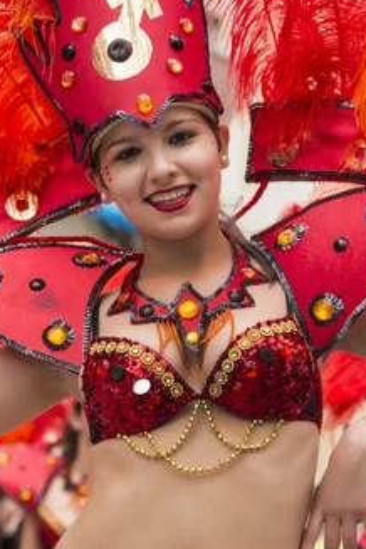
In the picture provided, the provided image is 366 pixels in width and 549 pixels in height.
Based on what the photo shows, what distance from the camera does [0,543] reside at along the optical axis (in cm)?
599

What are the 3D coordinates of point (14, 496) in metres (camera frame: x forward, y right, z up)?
(4.76, -0.55, -0.72)

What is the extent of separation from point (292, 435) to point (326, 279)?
0.95 feet

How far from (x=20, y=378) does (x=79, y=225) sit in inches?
109

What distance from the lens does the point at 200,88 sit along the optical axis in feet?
8.60

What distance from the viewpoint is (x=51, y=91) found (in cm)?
267

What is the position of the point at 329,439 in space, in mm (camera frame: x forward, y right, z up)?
(3837, 385, -431)

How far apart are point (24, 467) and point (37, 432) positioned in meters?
0.14

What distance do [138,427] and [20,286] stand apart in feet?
1.29

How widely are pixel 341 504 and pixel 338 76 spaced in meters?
0.87

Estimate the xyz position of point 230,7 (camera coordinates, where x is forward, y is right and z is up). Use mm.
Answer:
(2891, 94, 525)

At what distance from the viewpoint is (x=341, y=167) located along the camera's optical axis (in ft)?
9.22

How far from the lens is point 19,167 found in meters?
2.88

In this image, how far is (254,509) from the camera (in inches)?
96.6

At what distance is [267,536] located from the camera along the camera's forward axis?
8.05 ft

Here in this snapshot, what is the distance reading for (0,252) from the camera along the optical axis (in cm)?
278

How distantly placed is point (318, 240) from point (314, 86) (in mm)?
366

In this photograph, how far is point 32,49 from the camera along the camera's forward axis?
107 inches
